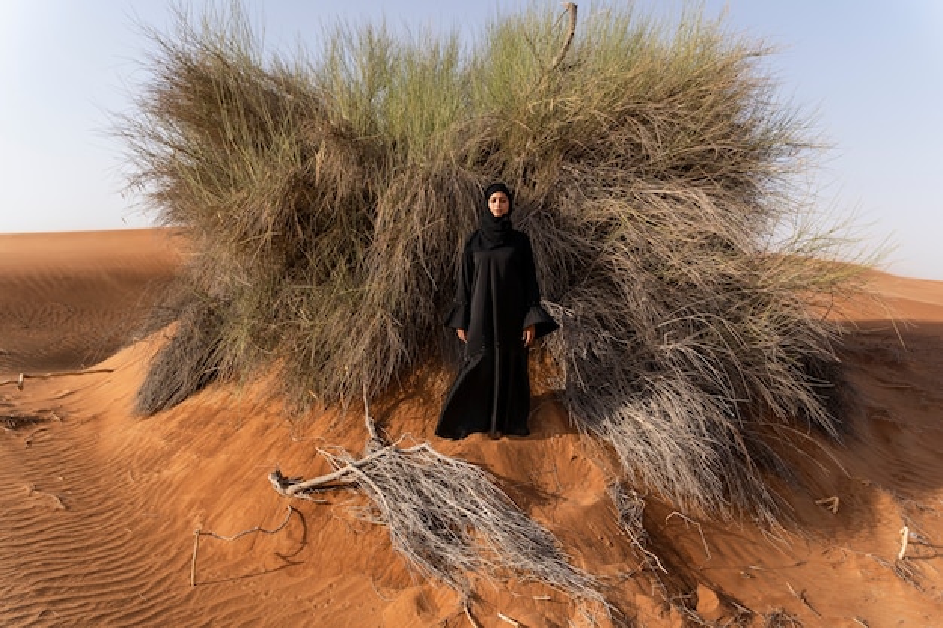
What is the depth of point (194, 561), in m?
3.66
